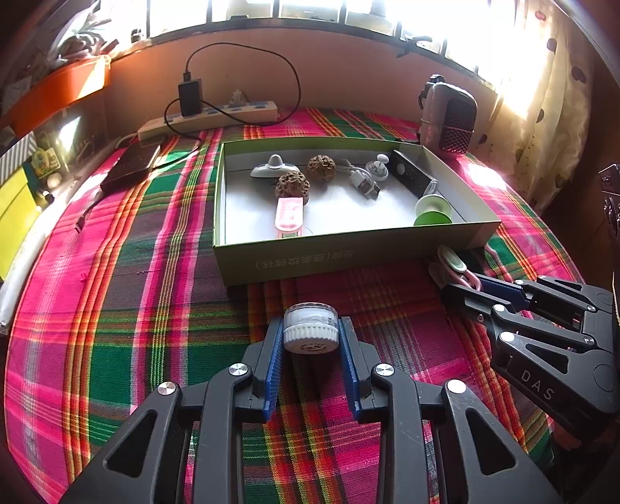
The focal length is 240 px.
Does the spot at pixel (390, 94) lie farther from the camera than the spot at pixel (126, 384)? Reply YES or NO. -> YES
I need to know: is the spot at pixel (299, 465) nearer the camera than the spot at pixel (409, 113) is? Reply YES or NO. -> YES
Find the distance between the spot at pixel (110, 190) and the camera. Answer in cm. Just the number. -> 20.3
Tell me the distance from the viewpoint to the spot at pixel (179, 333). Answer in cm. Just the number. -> 11.9
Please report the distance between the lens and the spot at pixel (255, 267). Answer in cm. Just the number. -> 13.3
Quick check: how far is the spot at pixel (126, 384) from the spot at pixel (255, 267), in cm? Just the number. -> 10.7
